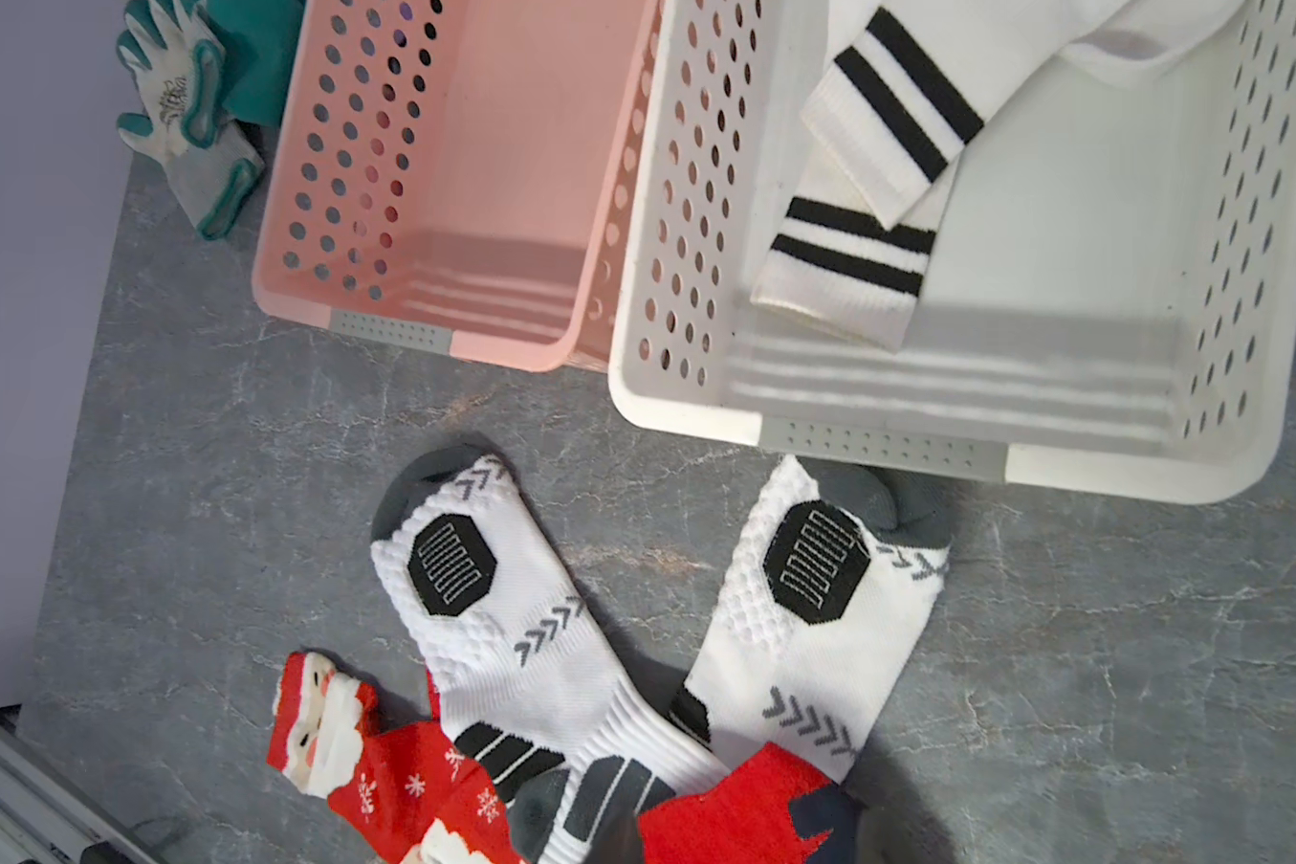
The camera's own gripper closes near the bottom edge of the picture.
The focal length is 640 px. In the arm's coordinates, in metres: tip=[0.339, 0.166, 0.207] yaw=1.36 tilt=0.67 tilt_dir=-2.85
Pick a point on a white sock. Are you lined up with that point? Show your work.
White sock: pixel (825, 602)
Where the gripper would land if lowered straight down: (909, 665)
Gap right in the picture ~ -0.035 m
Gap up in the picture ~ 0.024 m
Picture right, in the arm's axes = (cos(yaw), sin(yaw)) = (cos(1.36), sin(1.36)) = (0.209, 0.978)
Picture up, in the arm's axes = (-sin(yaw), cos(yaw)) = (-0.978, 0.209)
Move = gap right * picture right + gap up * picture up = -0.035 * (0.209, 0.978) + 0.024 * (-0.978, 0.209) = (-0.031, -0.029) m
Goal = tip + move = (0.339, 0.166) + (-0.031, -0.029) = (0.308, 0.137) m
Length of the move = sqrt((-0.031)**2 + (-0.029)**2) = 0.042 m
Lined up (within 0.02 m)? 0.042 >= 0.02, so no
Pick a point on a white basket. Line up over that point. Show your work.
White basket: pixel (1093, 363)
Where the gripper would land if lowered straight down: (909, 665)
Gap right in the picture ~ 0.075 m
Gap up in the picture ~ 0.115 m
Picture right, in the arm's axes = (cos(yaw), sin(yaw)) = (cos(1.36), sin(1.36)) = (0.209, 0.978)
Picture up, in the arm's axes = (-sin(yaw), cos(yaw)) = (-0.978, 0.209)
Move = gap right * picture right + gap up * picture up = 0.075 * (0.209, 0.978) + 0.115 * (-0.978, 0.209) = (-0.097, 0.097) m
Goal = tip + move = (0.339, 0.166) + (-0.097, 0.097) = (0.242, 0.263) m
Length of the move = sqrt((-0.097)**2 + 0.097**2) = 0.137 m
Lined up already (within 0.02 m)? 0.137 >= 0.02, so no
